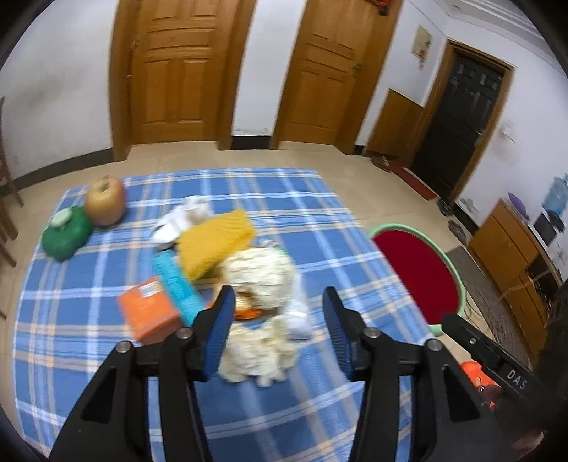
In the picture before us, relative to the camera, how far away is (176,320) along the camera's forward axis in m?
0.143

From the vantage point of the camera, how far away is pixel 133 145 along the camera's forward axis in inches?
58.47

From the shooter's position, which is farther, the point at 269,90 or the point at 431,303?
the point at 269,90

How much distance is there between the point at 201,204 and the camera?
0.789 ft

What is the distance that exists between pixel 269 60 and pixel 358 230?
5.125 ft

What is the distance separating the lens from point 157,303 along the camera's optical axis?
14.4 cm

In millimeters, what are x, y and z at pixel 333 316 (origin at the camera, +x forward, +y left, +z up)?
(95, -24, -38)

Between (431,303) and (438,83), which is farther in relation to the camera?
(438,83)

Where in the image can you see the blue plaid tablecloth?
[71,343]

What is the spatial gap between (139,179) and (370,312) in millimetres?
420

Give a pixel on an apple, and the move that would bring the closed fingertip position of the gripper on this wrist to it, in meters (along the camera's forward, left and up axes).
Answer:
[105, 201], offset (0.080, 0.226, 0.078)

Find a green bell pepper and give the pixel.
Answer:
[66,235]

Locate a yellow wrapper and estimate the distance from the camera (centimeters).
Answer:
[217, 242], 19.0 centimeters

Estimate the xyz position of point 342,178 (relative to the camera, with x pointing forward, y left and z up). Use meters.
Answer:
(1.732, -0.507, 0.469)

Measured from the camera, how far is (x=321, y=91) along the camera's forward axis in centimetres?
176.3

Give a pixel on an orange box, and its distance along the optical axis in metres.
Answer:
[149,313], 0.136 metres

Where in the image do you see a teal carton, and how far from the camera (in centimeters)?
(176, 281), 16.3 centimeters

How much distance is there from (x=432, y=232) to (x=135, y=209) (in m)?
1.906

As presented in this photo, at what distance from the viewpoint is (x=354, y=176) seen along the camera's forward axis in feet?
6.035

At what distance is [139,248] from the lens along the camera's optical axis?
0.229 metres

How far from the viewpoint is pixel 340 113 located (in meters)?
2.019

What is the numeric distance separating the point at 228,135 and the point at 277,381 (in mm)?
1749

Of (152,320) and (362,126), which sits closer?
(152,320)
